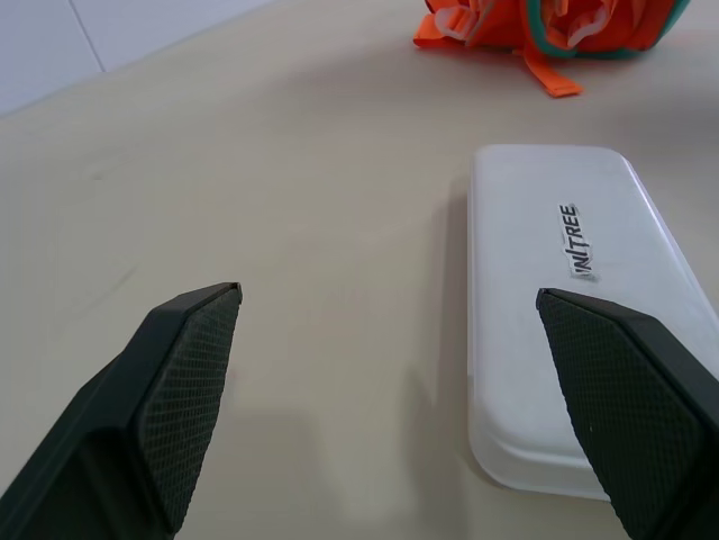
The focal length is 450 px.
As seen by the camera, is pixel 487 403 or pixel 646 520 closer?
pixel 646 520

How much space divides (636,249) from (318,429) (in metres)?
0.14

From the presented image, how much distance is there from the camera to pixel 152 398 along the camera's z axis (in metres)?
0.06

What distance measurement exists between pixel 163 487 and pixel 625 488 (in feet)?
0.23

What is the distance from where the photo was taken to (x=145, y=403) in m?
0.06

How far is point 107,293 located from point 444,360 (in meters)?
0.17

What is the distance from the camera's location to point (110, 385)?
0.198 ft

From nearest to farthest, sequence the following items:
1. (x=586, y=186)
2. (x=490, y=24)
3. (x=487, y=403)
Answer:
(x=487, y=403) → (x=586, y=186) → (x=490, y=24)

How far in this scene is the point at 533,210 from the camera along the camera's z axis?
0.18 metres

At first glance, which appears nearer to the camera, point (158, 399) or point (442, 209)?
point (158, 399)

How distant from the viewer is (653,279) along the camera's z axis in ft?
0.50

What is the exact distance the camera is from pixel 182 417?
69 mm

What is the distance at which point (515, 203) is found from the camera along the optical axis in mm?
189

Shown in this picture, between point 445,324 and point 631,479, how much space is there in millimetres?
114

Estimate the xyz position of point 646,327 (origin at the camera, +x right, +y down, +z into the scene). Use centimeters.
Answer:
(4.8, 0.9, 7.3)

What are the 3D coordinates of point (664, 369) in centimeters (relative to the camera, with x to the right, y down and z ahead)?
(4.5, 1.4, 6.4)

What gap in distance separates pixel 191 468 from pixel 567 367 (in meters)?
0.07

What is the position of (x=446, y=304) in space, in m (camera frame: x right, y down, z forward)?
(0.038, 0.014, 0.189)

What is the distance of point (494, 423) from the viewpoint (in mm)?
121

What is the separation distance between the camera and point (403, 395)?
0.526 feet

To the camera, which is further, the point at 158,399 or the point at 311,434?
the point at 311,434

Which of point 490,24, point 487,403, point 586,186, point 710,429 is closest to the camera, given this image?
point 710,429

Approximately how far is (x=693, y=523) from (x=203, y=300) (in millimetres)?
83
